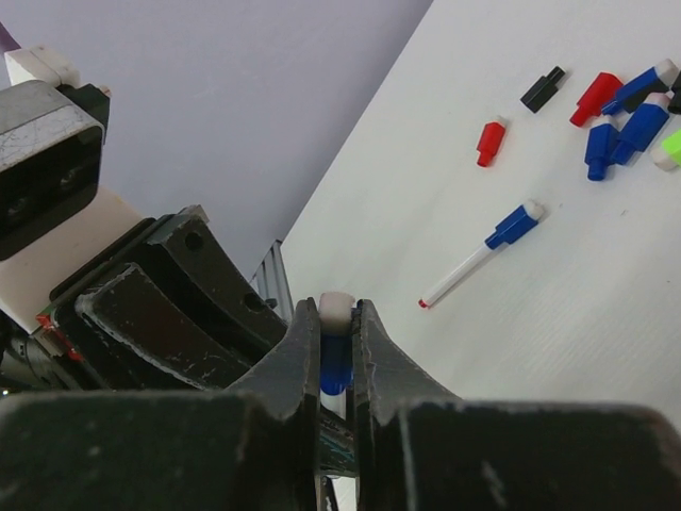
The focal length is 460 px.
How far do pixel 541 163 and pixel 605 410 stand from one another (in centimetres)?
31.3

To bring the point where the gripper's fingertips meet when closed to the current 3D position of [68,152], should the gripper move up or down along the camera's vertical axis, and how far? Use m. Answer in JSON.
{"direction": "up", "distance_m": 0.048}

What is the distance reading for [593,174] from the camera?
0.858ft

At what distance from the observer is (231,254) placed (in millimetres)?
770

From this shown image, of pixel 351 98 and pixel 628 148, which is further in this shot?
pixel 351 98

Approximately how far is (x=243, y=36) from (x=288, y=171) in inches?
7.92

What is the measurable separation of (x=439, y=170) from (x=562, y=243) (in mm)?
174

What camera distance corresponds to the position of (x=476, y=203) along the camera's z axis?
14.09 inches

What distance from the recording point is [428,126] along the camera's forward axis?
0.480 metres

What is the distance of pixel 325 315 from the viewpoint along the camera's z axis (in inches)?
4.98

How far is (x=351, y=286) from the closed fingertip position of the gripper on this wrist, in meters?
0.326

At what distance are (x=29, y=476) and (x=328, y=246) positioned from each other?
0.541m

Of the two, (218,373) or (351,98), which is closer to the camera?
(218,373)

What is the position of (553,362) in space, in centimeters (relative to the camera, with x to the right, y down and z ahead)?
(11.4, 5.7, 24.3)

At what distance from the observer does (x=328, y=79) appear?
0.676 m

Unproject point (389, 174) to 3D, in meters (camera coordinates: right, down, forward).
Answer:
(0.055, -0.090, 0.511)

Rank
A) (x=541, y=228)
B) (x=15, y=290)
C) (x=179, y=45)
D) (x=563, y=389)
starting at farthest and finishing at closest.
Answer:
(x=179, y=45) > (x=541, y=228) > (x=563, y=389) > (x=15, y=290)

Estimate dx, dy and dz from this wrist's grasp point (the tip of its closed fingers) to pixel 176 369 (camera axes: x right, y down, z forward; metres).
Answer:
(-0.054, 0.020, 0.002)

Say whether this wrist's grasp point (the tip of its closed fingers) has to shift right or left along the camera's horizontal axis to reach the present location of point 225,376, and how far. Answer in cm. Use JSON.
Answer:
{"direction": "left", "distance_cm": 4.0}

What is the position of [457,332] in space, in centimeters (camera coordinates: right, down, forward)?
(8.0, 5.3, 31.5)

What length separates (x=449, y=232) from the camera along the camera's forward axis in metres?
0.372

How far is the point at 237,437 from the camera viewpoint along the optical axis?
33 millimetres

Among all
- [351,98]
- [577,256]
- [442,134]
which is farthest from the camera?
[351,98]

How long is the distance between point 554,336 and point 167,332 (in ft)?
0.656

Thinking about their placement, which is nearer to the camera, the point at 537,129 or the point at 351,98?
the point at 537,129

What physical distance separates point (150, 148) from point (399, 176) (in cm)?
38.8

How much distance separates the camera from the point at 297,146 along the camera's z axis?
2.334 ft
